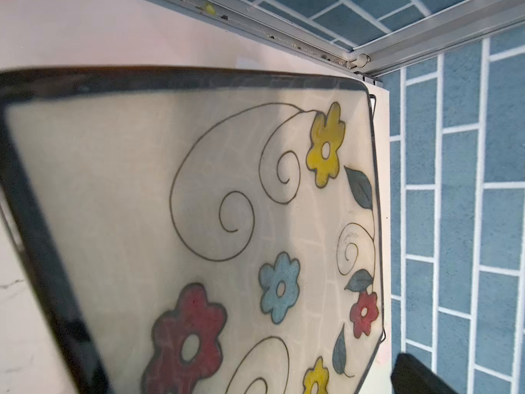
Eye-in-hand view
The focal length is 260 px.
Is the flowered plate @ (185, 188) left or right of the robot hand?
A. right
B. left
B
Tell me whether the hand should shift up or down, as the wrist camera sees it, to point at the flowered plate.
A. down
B. up
B
Forward distance along the approach axis, fingertips to the flowered plate?
A. 3.1 centimeters
B. 5.9 centimeters
A
